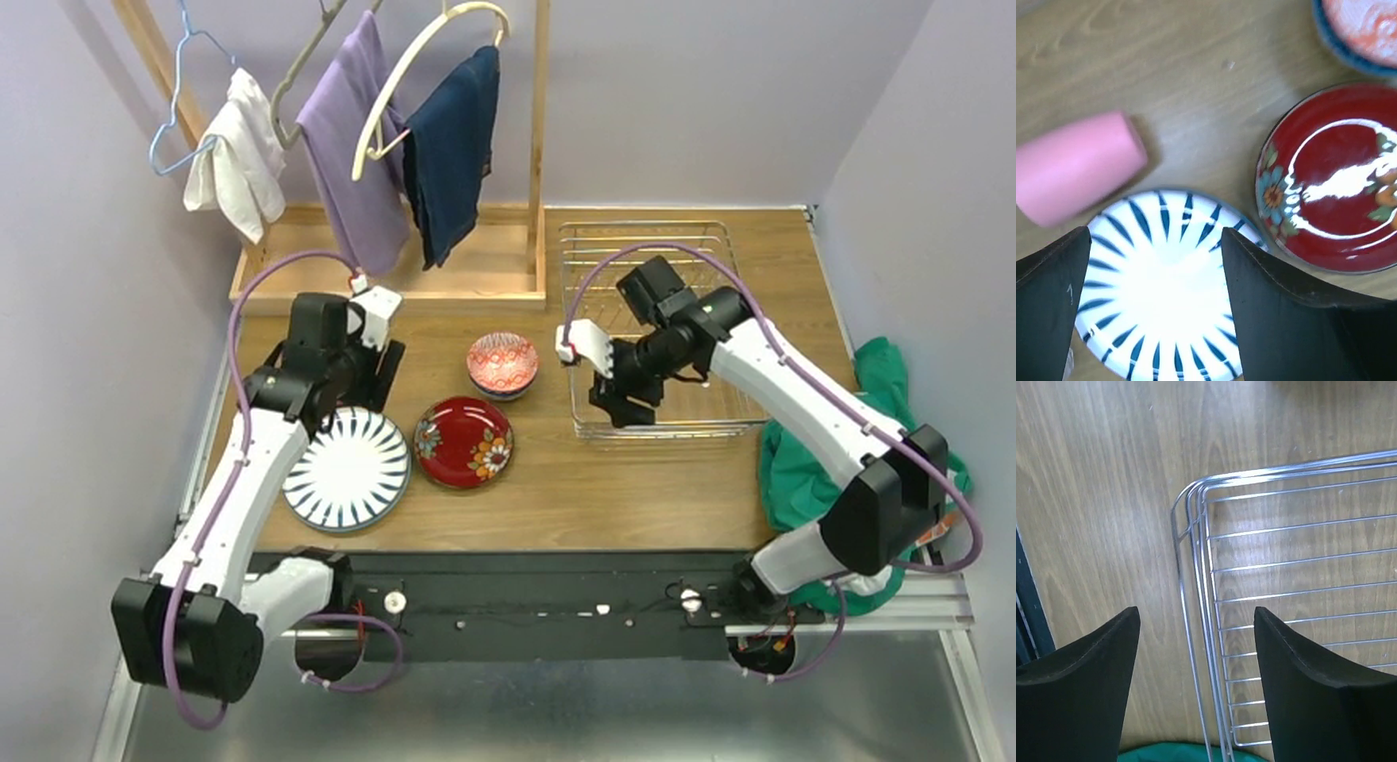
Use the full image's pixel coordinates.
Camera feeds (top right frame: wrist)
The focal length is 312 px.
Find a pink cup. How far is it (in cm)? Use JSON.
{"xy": [1075, 168], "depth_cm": 24.4}
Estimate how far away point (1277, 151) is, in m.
0.261
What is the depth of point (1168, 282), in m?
0.299
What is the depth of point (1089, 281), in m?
0.309
